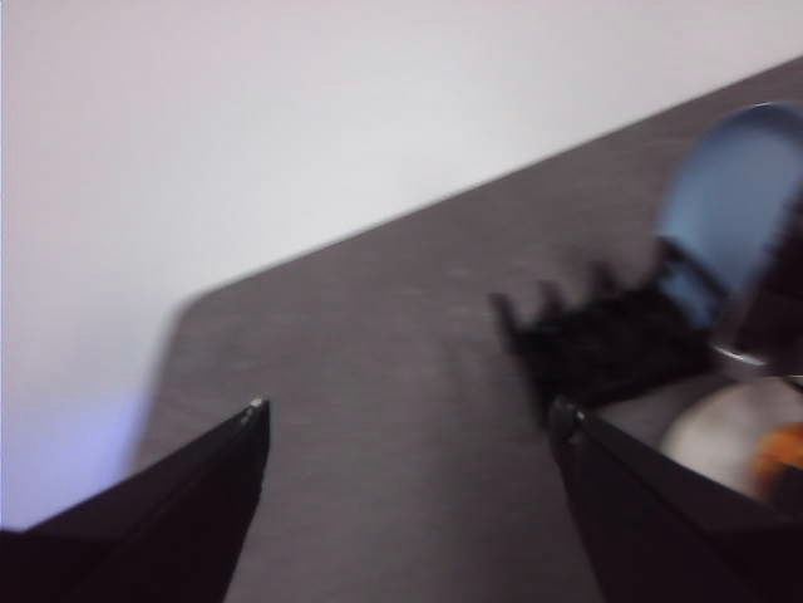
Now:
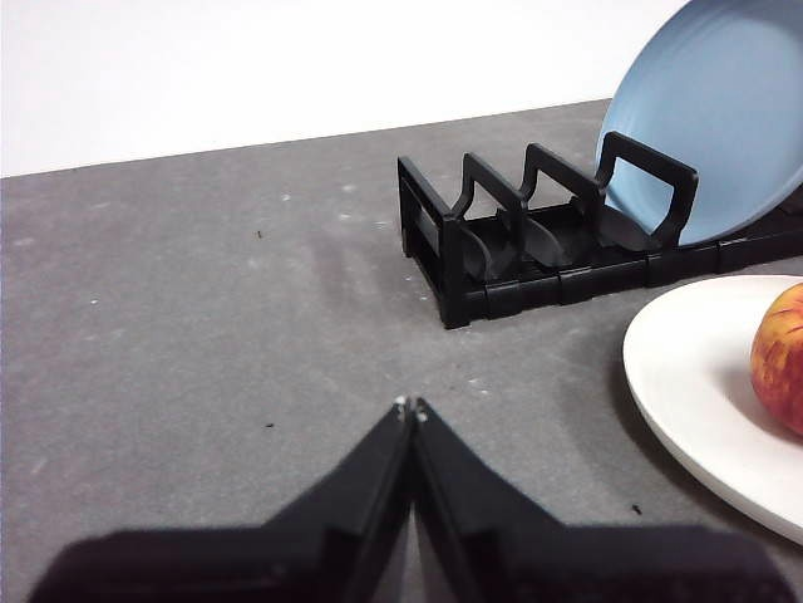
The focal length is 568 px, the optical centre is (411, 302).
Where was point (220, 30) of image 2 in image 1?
[336, 146]
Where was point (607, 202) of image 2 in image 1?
[668, 288]
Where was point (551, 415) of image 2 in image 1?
hidden
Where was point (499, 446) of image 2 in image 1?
hidden
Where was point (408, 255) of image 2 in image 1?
[508, 352]
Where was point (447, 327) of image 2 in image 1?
[540, 430]
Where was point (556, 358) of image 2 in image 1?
hidden
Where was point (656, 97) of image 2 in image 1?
[702, 196]
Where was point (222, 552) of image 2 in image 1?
on the gripper
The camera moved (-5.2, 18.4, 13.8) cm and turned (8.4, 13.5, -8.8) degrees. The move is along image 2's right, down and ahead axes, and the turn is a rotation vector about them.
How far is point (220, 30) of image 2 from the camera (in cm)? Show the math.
Same point in image 1: (336, 146)
Lens distortion: small
With the camera's turn undone = (336, 146) rotated by (-8.4, -13.5, 8.8) degrees = (217, 206)
Disparity in y = 206 - 30 = 176 px
Pixels from centre = 206 - 302 = -96 px
Depth = (focal length * move down - pixels from centre * move ahead) / disparity = (568 * 18.4 - (-96) * 13.8) / 176 = (10451.2 - (-1324.8)) / 176 = 11776 / 176 = 66.9 cm
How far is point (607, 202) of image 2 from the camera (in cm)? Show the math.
Same point in image 1: (668, 288)
Lens distortion: small
With the camera's turn undone = (668, 288) rotated by (-8.4, -13.5, 8.8) degrees = (515, 397)
Disparity in y = 397 - 202 = 195 px
Pixels from centre = 397 - 302 = 95 px
Depth = (focal length * move down - pixels from centre * move ahead) / disparity = (568 * 18.4 - 95 * 13.8) / 195 = (10451.2 - 1311) / 195 = 9140.2 / 195 = 46.9 cm
